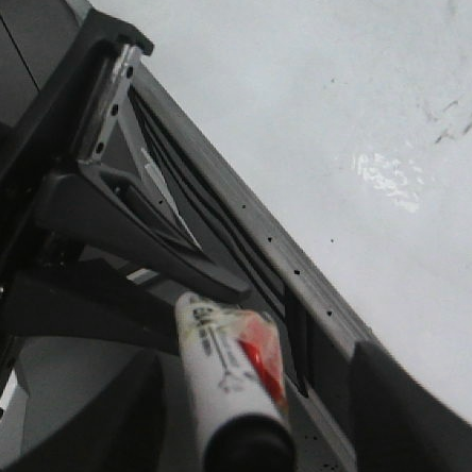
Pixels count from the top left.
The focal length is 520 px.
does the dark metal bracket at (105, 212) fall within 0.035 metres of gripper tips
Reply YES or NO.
NO.
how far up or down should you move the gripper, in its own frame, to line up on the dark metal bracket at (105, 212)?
0.022 metres up.
